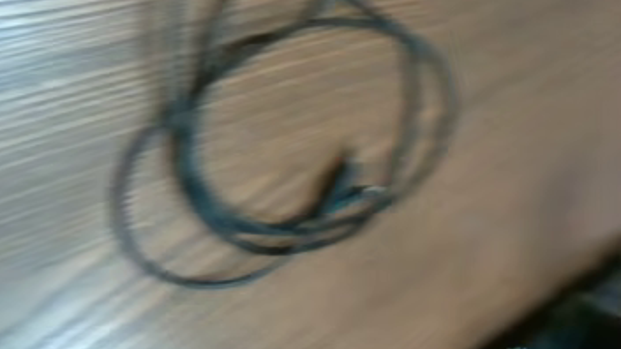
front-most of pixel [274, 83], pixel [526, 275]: pixel [274, 83]
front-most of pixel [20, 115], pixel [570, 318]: pixel [20, 115]
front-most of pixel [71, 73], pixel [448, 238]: pixel [71, 73]
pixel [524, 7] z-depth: 438 millimetres
